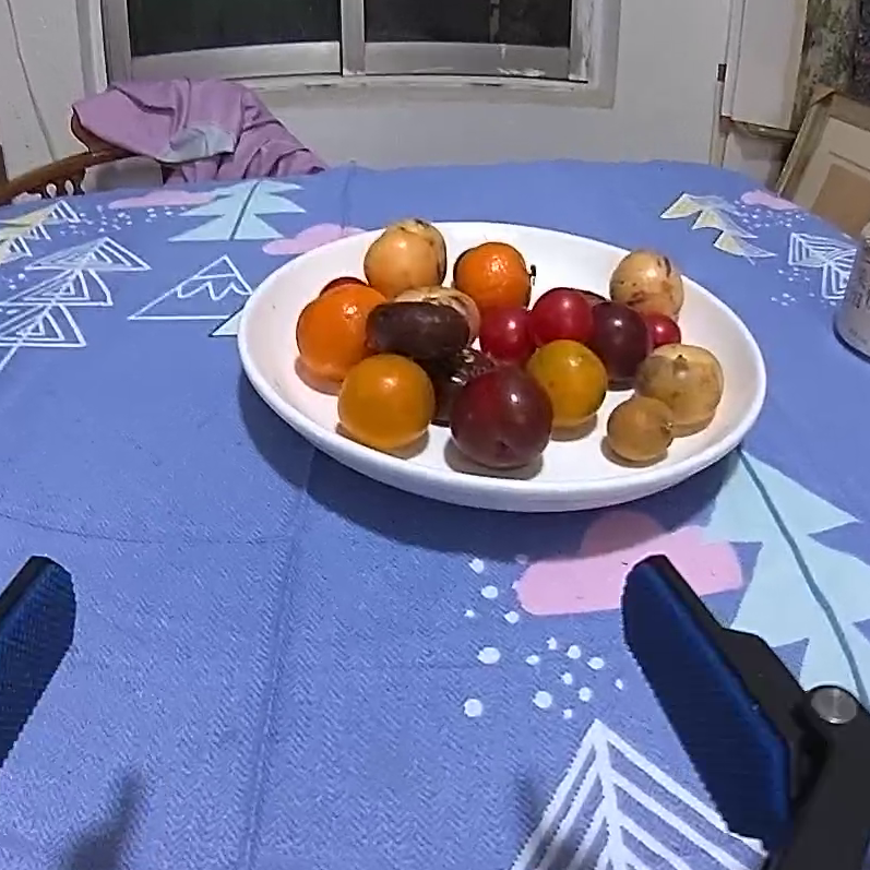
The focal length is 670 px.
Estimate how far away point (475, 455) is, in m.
0.252
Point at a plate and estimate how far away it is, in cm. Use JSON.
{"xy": [548, 488], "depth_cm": 21.1}
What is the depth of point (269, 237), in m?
0.496
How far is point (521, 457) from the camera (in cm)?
24.7
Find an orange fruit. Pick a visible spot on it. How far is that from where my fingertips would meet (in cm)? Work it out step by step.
Where the fingertips would meet: pixel (345, 552), depth ~ 13.1 cm
Orange fruit: pixel (335, 321), depth ~ 29.6 cm
Forward = object depth - fingertip depth = 29.6 - 13.1 = 16.5 cm
Right of the fingertips ~ -0.5 cm
Down from the fingertips ~ -6.0 cm
Straight-line distance = sqrt(forward**2 + right**2 + down**2) = sqrt(16.5**2 + (-0.5)**2 + (-6.0)**2) = 17.6 cm
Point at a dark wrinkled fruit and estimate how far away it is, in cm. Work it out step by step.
Position in the image: (414, 331)
Edge pixels: (367, 331), (468, 331)
Apparent size = 468 - 367 = 101 px
Physical size ~ 4.2 cm
Distance = focal length * physical size / apparent size = 670 * 4.2 / 101 = 27.9 cm
